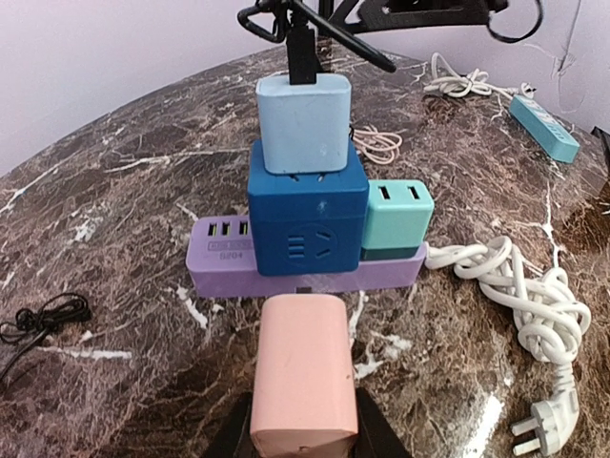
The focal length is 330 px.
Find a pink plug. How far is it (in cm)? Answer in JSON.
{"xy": [305, 377], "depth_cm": 7.5}
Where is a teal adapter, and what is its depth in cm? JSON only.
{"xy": [396, 219], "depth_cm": 17.6}
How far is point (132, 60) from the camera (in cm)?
45.4
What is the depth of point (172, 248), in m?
0.247
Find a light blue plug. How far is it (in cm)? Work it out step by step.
Position in the image: (303, 124)
Edge pixels: (259, 125), (349, 122)
Size in the image = sqrt((349 - 259)^2 + (125 - 122)^2) = 90 px
True size ≈ 4.1 cm
Distance = focal length * true size / size in the image = 330 * 4.1 / 90 = 15.0 cm
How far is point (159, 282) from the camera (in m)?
0.224
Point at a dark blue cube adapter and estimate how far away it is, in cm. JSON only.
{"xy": [305, 224], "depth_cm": 16.4}
